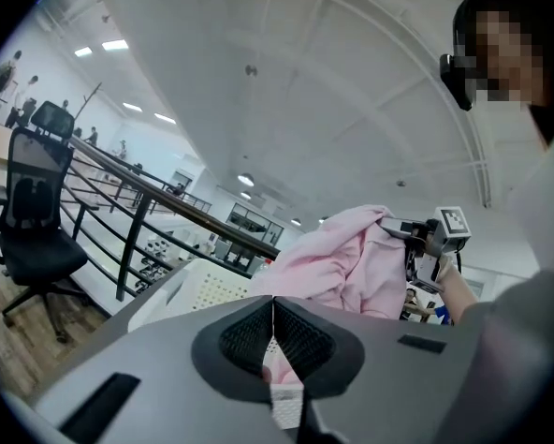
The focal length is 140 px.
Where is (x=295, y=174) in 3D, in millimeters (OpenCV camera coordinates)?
(638, -1652, 4805)

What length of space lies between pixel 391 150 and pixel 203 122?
4.107m

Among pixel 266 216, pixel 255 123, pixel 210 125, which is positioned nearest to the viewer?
pixel 210 125

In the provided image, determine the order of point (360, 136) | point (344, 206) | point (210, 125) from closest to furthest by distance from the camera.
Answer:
point (360, 136) < point (210, 125) < point (344, 206)

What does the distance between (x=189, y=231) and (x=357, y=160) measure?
7.992m

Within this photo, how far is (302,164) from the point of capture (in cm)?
416.4

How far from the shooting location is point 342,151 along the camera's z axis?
10.123ft

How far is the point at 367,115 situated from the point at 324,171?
6.924 ft

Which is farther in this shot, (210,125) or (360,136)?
(210,125)

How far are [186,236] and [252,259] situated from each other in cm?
394.0

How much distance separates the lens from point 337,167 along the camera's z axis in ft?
11.863

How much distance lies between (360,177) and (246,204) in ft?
17.900

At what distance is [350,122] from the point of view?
2.322 meters

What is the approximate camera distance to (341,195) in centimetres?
464.8

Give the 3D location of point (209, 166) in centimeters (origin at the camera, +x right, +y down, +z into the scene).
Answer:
(-239.4, -200.0, 456.9)

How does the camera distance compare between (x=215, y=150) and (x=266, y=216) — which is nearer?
(x=215, y=150)

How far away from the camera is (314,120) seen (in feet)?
8.779

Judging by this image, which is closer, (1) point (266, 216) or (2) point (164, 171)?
(2) point (164, 171)

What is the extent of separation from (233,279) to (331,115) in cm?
331.6

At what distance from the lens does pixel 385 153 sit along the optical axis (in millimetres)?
2458

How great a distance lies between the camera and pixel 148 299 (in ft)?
0.359

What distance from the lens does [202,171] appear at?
480.0 centimetres

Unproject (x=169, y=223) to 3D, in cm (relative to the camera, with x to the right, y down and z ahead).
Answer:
(-318.2, 2.0, 360.2)
